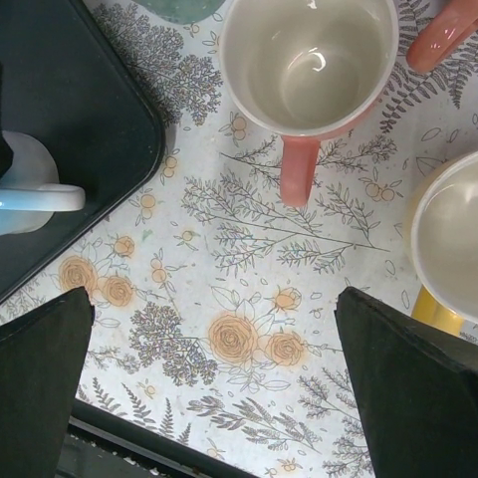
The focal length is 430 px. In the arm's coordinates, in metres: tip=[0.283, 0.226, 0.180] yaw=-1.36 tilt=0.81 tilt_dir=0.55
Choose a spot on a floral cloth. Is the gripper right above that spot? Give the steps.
Floral cloth: at (212, 269)
Where the gripper would land: (294, 240)
Gap right in the picture ≈ -0.063 m
Gap up in the picture ≈ -0.025 m
Picture right, in the arm's axes = (cos(yaw), sin(yaw)) = (cos(-1.36), sin(-1.36)) = (0.209, -0.978)
Picture up, in the arm's axes = (-sin(yaw), cos(yaw)) = (0.978, 0.209)
Move = gap right * picture right + gap up * picture up = -0.063 * (0.209, -0.978) + (-0.025) * (0.978, 0.209) = (-0.038, 0.056) m
Goal = tip + move = (0.283, 0.226) + (-0.038, 0.056) = (0.245, 0.282) m
Length of the move = sqrt((-0.038)^2 + 0.056^2) = 0.068 m
Lined up (within 0.02 m)? 0.068 >= 0.02, so no
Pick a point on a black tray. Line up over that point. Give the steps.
Black tray: at (78, 104)
Where the gripper would land: (294, 240)
Gap right in the picture ≈ -0.177 m
Gap up in the picture ≈ 0.108 m
Picture right, in the arm's axes = (cos(yaw), sin(yaw)) = (cos(-1.36), sin(-1.36)) = (0.209, -0.978)
Picture up, in the arm's axes = (-sin(yaw), cos(yaw)) = (0.978, 0.209)
Move = gap right * picture right + gap up * picture up = -0.177 * (0.209, -0.978) + 0.108 * (0.978, 0.209) = (0.069, 0.196) m
Goal = tip + move = (0.283, 0.226) + (0.069, 0.196) = (0.352, 0.422) m
Length of the move = sqrt(0.069^2 + 0.196^2) = 0.208 m
Lined up already (within 0.02 m)? 0.208 >= 0.02, so no
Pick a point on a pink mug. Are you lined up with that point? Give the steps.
Pink mug: at (423, 60)
Where the gripper would land: (294, 240)
Gap right in the picture ≈ 0.074 m
Gap up in the picture ≈ 0.100 m
Picture right, in the arm's axes = (cos(yaw), sin(yaw)) = (cos(-1.36), sin(-1.36)) = (0.209, -0.978)
Picture up, in the arm's axes = (-sin(yaw), cos(yaw)) = (0.978, 0.209)
Move = gap right * picture right + gap up * picture up = 0.074 * (0.209, -0.978) + 0.100 * (0.978, 0.209) = (0.113, -0.051) m
Goal = tip + move = (0.283, 0.226) + (0.113, -0.051) = (0.396, 0.175) m
Length of the move = sqrt(0.113^2 + (-0.051)^2) = 0.124 m
Lined up (within 0.02 m)? 0.124 >= 0.02, so no
